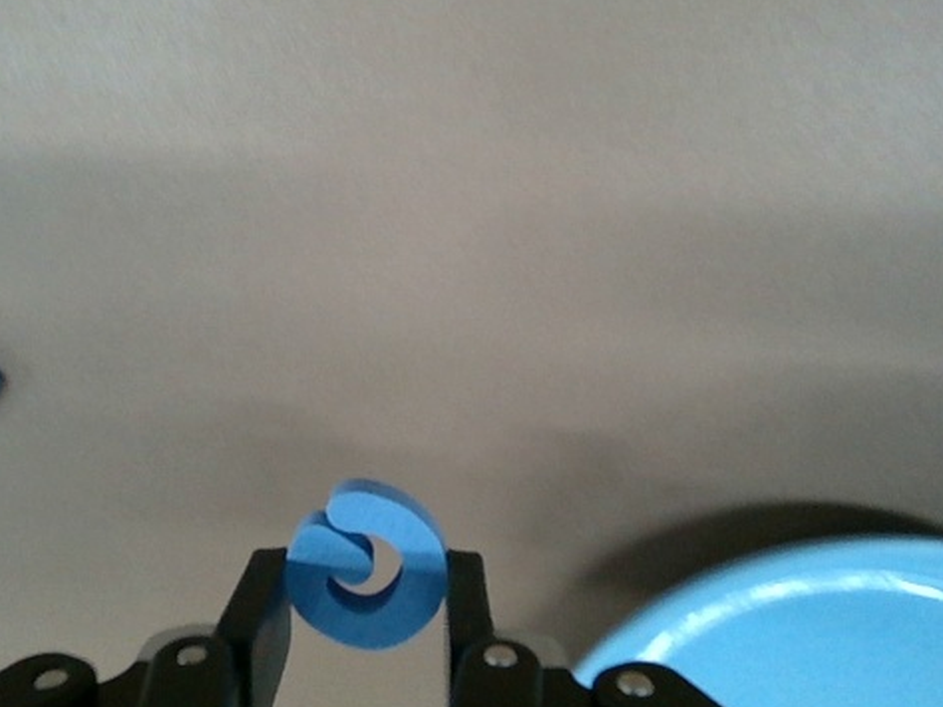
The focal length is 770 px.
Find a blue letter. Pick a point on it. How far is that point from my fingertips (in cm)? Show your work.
Where the fingertips would meet: pixel (365, 618), depth ≈ 16.4 cm
Blue letter: pixel (361, 564), depth ≈ 15.1 cm
Forward = object depth - fingertip depth = 15.1 - 16.4 = -1.3 cm
Right of the fingertips ≈ 0.0 cm
Down from the fingertips ≈ -1.6 cm
Straight-line distance = √(forward² + right² + down²) = √((-1.3)² + 0.0² + (-1.6)²) = 2.1 cm
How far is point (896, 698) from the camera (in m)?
0.220
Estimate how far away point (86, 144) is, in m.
0.222
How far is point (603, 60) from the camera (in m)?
0.198
